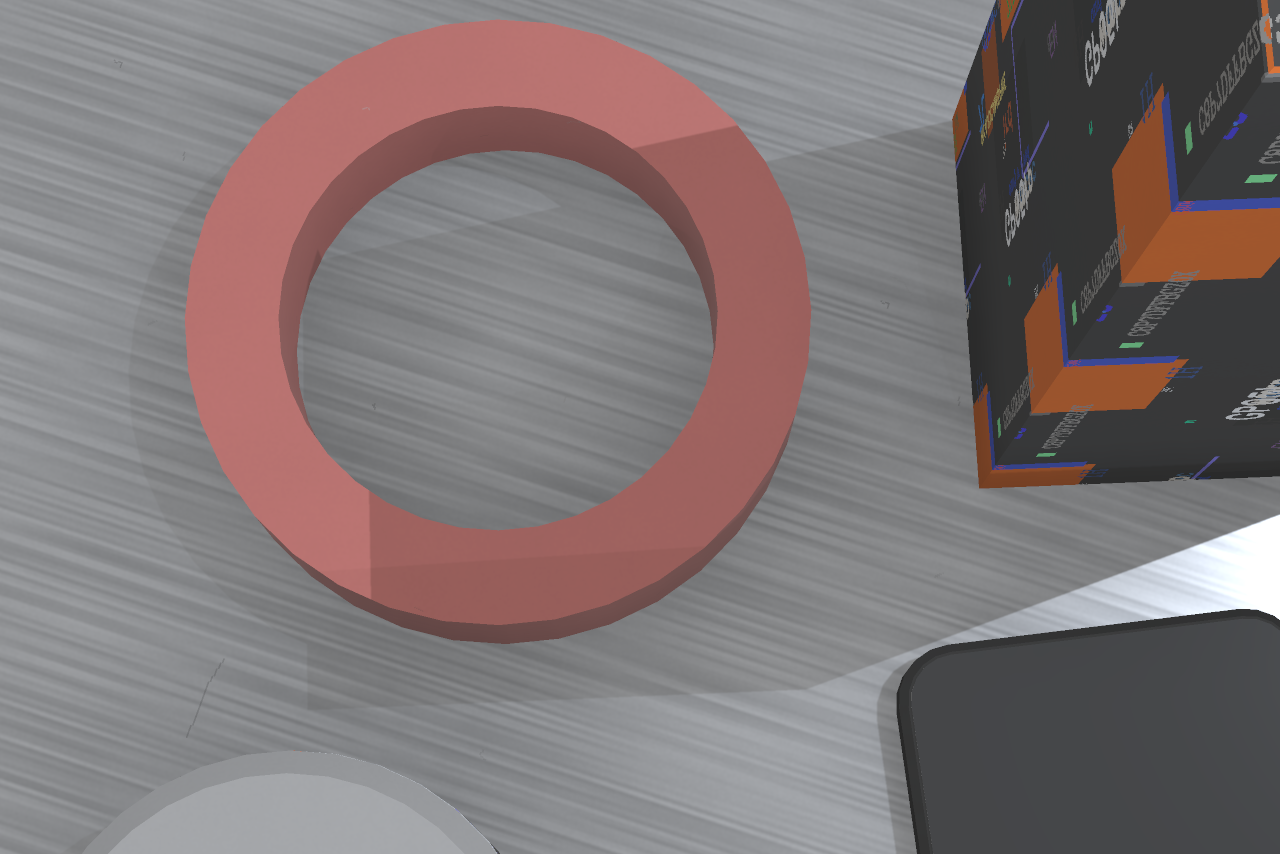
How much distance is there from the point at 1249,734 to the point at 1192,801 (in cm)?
1.6

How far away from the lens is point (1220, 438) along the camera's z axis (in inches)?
16.28

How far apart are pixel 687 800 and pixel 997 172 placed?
12.1 centimetres

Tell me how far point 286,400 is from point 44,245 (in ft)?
0.212

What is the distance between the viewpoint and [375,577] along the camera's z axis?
0.421m

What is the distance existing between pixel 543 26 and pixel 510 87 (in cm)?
1.3

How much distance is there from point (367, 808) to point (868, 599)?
0.100 meters

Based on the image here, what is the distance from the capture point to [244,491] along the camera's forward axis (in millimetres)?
424

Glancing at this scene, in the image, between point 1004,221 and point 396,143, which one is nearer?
point 1004,221

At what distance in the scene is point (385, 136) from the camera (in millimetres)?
438

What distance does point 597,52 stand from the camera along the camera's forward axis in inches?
17.37

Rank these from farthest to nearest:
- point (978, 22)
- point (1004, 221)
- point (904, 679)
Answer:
1. point (978, 22)
2. point (904, 679)
3. point (1004, 221)

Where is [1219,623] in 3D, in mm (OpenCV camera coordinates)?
(101, 34, 435)

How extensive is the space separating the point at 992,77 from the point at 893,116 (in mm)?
52

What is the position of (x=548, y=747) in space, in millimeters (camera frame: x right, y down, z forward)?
(-16, 56, 438)

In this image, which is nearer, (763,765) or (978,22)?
(763,765)

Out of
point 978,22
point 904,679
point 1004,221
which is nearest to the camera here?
point 1004,221

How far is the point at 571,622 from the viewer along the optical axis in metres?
0.428

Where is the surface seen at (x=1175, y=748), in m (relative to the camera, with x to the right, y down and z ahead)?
(0.093, 0.056, 0.430)

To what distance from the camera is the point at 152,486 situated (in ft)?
1.471

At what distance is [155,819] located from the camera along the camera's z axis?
40.1cm

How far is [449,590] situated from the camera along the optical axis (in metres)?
0.420
